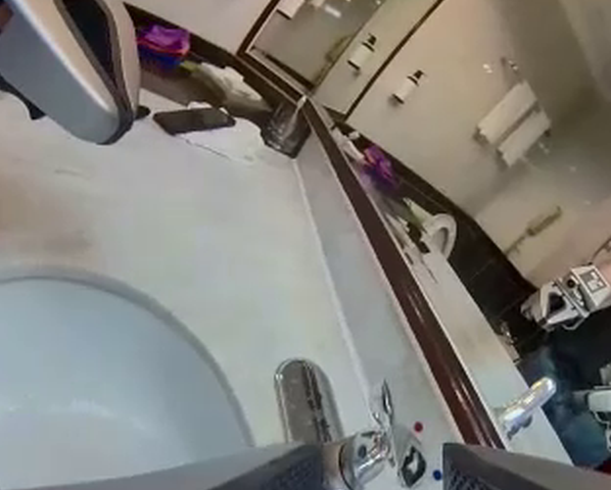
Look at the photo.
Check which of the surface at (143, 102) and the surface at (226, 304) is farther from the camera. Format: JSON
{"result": "surface at (143, 102)"}
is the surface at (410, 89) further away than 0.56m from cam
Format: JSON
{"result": true}
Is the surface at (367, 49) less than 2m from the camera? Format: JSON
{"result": true}
